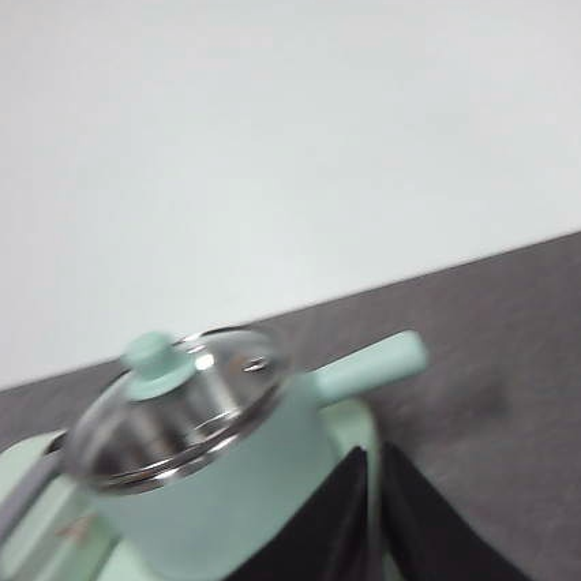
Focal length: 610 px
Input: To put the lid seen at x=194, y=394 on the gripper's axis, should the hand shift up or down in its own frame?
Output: down
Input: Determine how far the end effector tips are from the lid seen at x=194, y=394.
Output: 0.283 meters
